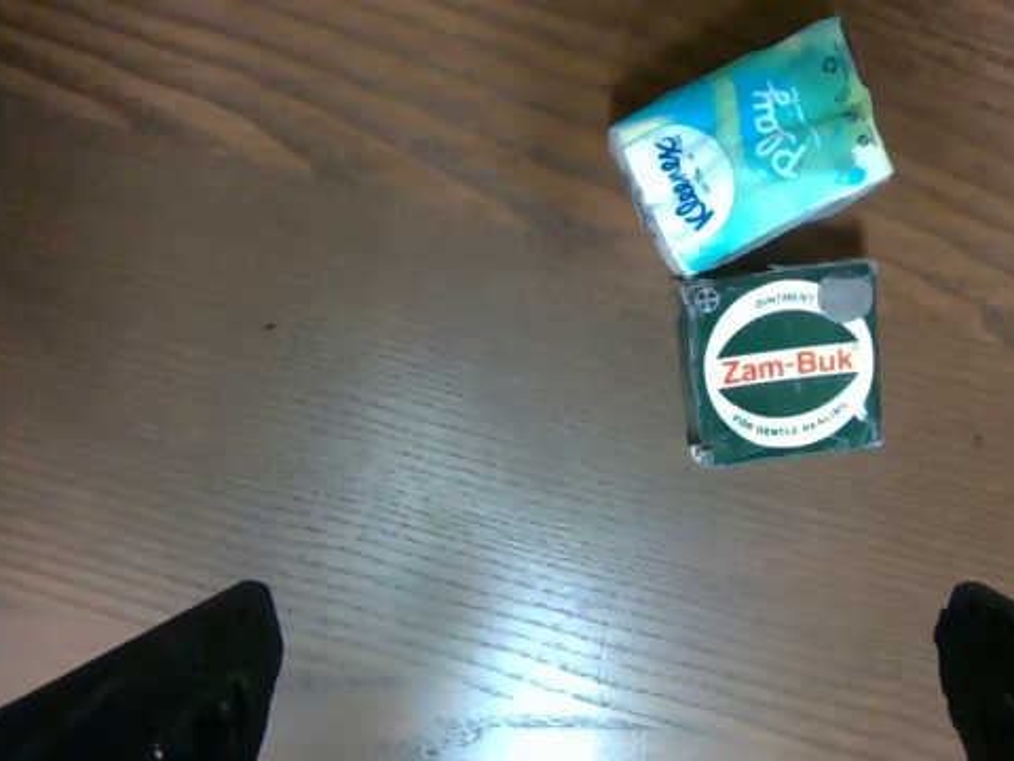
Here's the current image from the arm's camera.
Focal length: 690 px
Need to know how long the teal tissue pack near (750, 155) is before moving on.
=> Around 8 cm long.
the teal tissue pack near (750, 155), width
=> It's about 5 cm across.
open gripper how much for the green Zam-Buk box near (778, 345)?
=> About 6 cm.
Estimate the camera's range to the teal tissue pack near (750, 155).
=> Approximately 20 cm.
